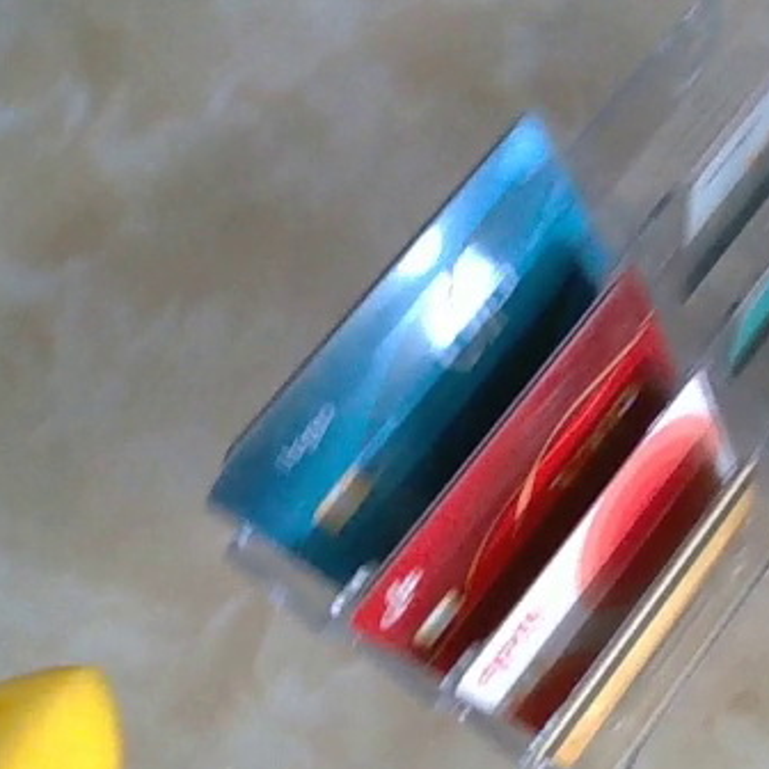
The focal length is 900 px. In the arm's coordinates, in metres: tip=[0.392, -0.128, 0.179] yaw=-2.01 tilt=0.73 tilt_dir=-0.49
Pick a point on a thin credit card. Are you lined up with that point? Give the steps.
Thin credit card: at (479, 548)
Going straight down, the gripper lands at: (477, 679)
Offset right in the picture ≈ 0.000 m
Offset up in the picture ≈ 0.025 m
Picture right, in the arm's axes = (cos(yaw), sin(yaw)) = (cos(-2.01), sin(-2.01)) = (-0.425, -0.905)
Picture up, in the arm's axes = (-sin(yaw), cos(yaw)) = (0.905, -0.425)
Move = offset right × picture right + offset up × picture up = 0.000 × (-0.425, -0.905) + 0.025 × (0.905, -0.425) = (0.023, -0.011) m
Goal = tip + move = (0.392, -0.128) + (0.023, -0.011) = (0.415, -0.139) m
Length of the move = √(0.023² + (-0.011)²) = 0.025 m
Lined up (within 0.02 m)? 0.025 ≥ 0.02, so no
